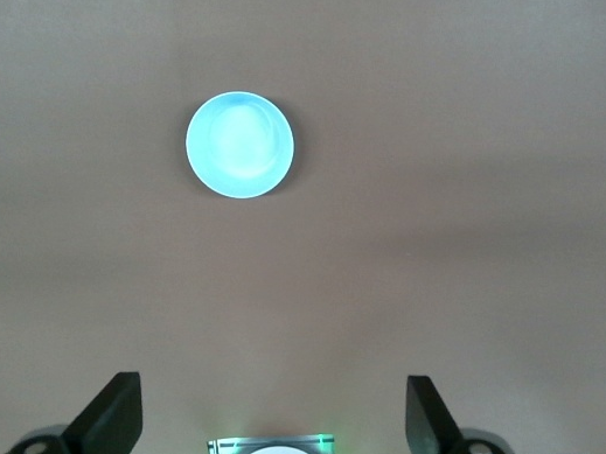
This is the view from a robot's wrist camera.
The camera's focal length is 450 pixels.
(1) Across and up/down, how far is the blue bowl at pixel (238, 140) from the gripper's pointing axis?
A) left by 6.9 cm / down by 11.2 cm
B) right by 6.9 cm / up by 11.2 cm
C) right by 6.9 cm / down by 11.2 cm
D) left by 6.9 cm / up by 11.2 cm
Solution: D)
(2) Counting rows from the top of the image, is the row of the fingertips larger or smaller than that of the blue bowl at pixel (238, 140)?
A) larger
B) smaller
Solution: A)
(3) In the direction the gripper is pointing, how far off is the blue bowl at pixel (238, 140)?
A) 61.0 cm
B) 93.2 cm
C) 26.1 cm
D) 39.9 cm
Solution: D)
